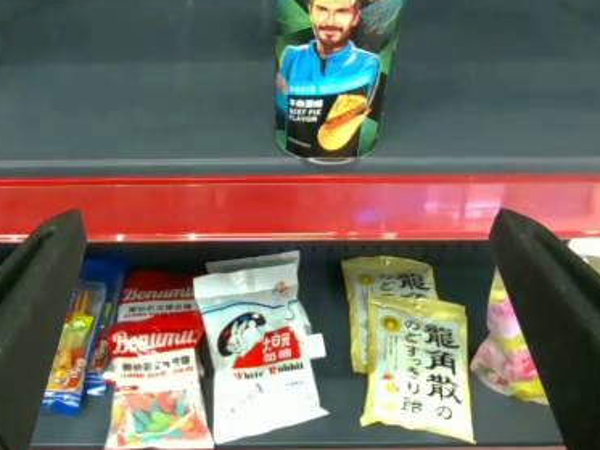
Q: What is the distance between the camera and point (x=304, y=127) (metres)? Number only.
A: 0.306
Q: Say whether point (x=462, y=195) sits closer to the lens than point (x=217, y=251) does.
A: Yes.
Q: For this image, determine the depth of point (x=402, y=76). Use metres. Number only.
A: 0.413
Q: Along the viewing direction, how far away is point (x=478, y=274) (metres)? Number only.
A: 0.837
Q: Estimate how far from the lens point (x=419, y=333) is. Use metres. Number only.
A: 0.725
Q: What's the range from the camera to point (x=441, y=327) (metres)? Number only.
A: 0.737
